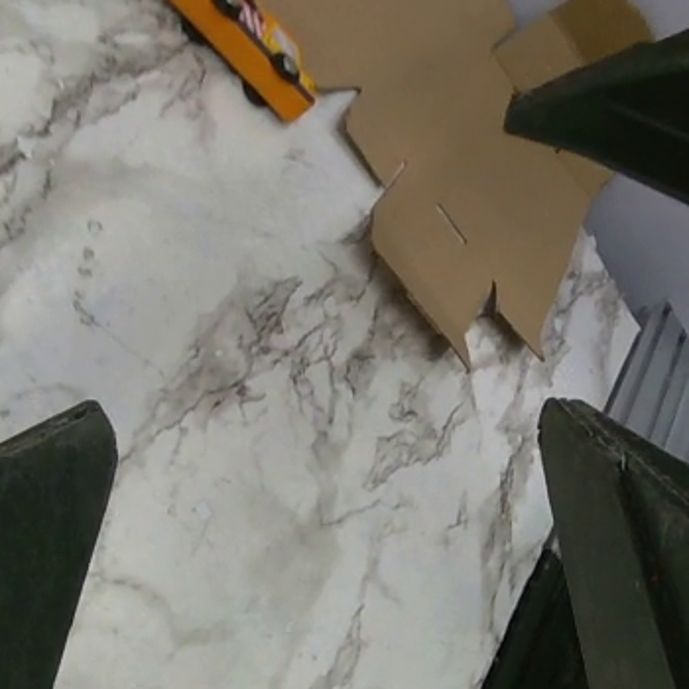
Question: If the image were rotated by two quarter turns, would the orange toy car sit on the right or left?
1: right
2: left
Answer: 1: right

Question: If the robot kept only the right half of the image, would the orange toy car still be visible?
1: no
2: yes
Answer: 1: no

